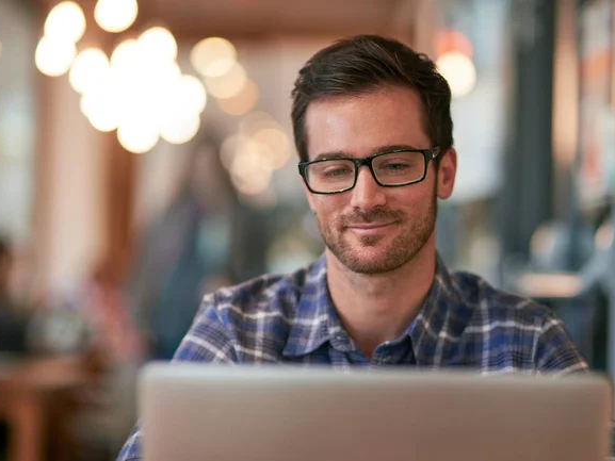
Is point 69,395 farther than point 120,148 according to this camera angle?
No

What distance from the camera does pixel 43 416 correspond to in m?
3.86

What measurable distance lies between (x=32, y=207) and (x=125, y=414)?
3509 millimetres

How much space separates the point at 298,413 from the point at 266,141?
8.36 m

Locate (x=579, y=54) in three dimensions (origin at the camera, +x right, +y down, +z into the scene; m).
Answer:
(1.22, -0.79, 3.60)

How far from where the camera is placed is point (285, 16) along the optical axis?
25.4ft

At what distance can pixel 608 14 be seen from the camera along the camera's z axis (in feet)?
10.2

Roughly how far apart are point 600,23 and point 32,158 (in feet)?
17.2

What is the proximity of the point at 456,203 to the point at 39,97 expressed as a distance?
3868 mm

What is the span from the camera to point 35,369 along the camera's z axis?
4.09 metres

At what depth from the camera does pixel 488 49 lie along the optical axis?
5.05m

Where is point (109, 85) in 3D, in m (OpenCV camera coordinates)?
(-1.00, -0.73, 4.03)

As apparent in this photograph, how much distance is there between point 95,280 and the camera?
541 centimetres

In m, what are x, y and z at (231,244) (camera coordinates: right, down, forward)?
(-0.49, 0.09, 5.15)

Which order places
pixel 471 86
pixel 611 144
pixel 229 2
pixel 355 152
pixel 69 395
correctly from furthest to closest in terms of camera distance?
pixel 229 2 > pixel 471 86 > pixel 69 395 > pixel 611 144 > pixel 355 152

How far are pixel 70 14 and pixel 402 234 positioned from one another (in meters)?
2.52

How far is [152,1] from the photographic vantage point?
7.19 m

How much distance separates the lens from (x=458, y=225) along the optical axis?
5632 millimetres

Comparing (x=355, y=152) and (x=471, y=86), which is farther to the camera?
(x=471, y=86)

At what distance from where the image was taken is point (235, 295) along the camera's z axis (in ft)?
4.83

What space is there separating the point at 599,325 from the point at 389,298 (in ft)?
6.41

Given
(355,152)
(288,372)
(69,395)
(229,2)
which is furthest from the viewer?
(229,2)
